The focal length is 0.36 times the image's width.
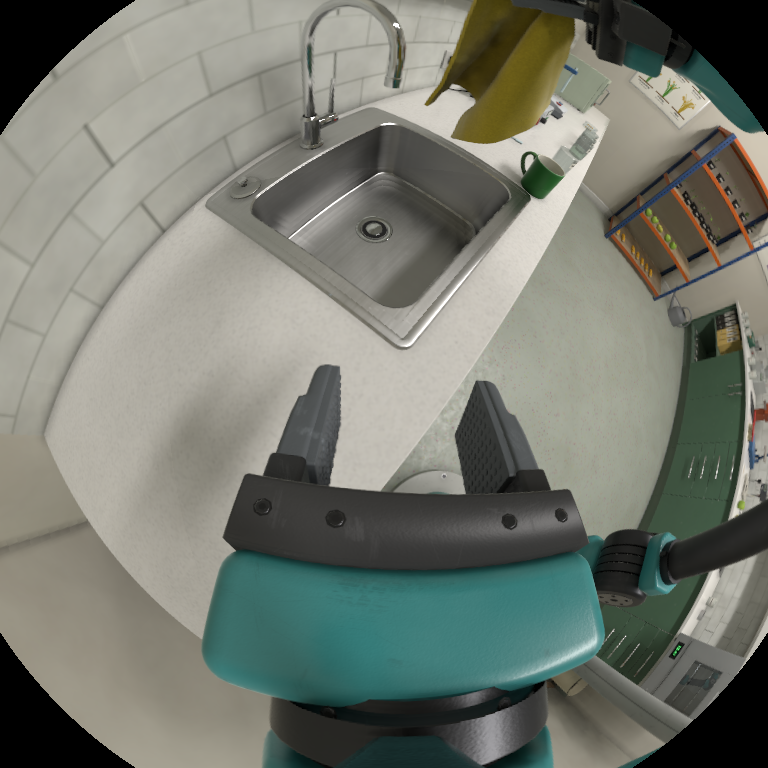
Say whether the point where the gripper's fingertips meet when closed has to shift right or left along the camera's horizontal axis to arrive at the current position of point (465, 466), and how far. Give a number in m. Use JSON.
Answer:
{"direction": "right", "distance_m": 0.028}

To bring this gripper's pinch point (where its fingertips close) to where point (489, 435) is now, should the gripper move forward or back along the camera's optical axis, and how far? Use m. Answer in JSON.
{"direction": "back", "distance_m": 0.031}

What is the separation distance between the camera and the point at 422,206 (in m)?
0.638

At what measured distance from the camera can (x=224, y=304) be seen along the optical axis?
36.7 centimetres

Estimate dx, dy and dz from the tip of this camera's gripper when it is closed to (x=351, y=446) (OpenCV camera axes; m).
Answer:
(-0.053, 0.074, 0.232)

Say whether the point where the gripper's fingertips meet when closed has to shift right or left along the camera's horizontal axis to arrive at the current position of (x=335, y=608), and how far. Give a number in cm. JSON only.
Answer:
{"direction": "left", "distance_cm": 1.9}

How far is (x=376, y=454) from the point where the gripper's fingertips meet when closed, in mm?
251

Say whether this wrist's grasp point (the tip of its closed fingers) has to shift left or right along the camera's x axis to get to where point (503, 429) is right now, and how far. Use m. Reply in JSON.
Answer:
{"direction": "right", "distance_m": 0.035}

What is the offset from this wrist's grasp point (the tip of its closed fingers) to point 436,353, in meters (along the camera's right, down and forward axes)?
(0.067, -0.054, 0.266)

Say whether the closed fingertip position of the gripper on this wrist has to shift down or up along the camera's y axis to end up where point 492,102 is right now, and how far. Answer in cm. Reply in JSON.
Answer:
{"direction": "up", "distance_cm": 28.6}

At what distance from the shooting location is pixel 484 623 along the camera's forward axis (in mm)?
38

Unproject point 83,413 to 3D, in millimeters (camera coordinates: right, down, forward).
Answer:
(-576, 57, 298)

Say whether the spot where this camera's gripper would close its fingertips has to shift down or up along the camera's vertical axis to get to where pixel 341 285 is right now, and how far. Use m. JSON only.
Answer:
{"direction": "up", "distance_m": 0.157}

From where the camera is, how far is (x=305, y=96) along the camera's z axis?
0.301 metres

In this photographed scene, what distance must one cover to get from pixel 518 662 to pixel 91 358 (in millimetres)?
666

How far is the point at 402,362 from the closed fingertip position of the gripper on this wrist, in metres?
0.261

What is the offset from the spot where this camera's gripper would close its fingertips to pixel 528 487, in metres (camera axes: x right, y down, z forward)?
(0.036, 0.023, -0.057)

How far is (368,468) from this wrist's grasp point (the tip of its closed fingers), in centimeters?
25.5

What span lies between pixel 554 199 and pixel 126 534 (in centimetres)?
119.5
